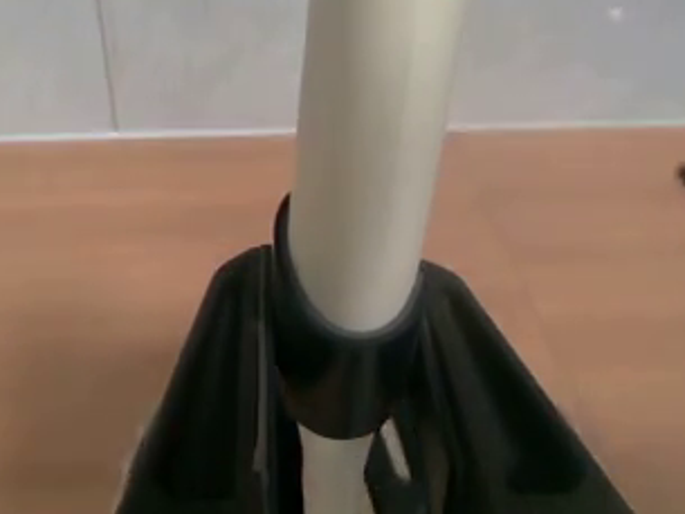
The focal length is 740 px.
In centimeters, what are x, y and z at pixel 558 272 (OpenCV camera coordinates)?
(17.1, 1.3, 59.5)

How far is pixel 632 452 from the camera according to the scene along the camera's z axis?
1.546ft

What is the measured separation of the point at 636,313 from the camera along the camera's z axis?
0.57m

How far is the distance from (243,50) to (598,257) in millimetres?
351

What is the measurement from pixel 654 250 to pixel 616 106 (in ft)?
0.65

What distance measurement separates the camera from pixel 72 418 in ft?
1.39

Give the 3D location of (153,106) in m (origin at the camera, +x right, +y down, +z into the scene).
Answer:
(-0.176, -0.139, 0.670)

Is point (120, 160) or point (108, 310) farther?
point (120, 160)

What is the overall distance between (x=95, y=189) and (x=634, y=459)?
0.45 meters

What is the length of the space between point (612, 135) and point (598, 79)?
0.191ft

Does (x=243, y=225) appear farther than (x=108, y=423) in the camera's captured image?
Yes

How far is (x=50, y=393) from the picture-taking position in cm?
43.6

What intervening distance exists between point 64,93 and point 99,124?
0.04 metres

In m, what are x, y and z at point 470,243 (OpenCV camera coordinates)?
(0.102, -0.010, 0.604)

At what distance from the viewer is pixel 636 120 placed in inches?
30.72

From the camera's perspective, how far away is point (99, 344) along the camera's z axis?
470 mm

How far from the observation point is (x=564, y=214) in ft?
2.15

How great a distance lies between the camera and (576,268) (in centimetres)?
60.1

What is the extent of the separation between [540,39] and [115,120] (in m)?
0.40

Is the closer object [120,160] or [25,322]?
[25,322]

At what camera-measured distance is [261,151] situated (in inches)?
25.93
